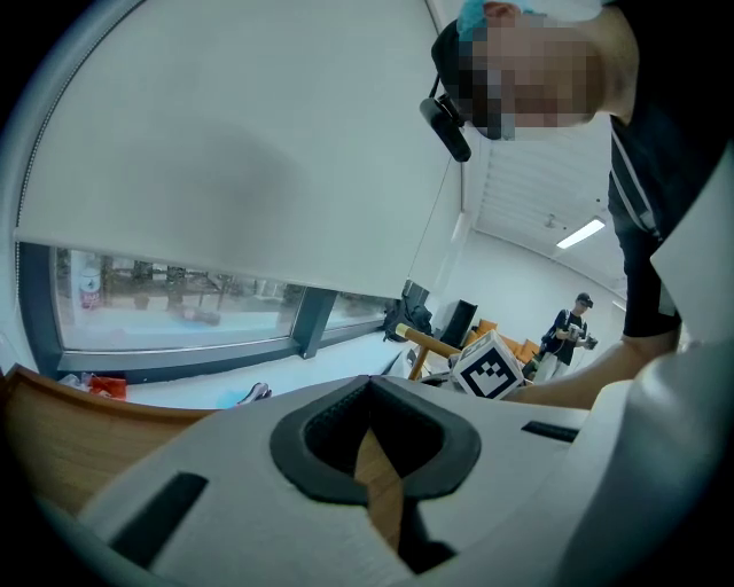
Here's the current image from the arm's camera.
camera range to point x=443, y=180: 136.2cm
less depth (point x=294, y=341 vs point x=476, y=257): point x=294, y=341
depth reading for point x=257, y=381: 50.2cm
greater camera distance (point x=297, y=185, point x=244, y=185): point x=297, y=185
point x=288, y=370 camera depth: 62.7cm
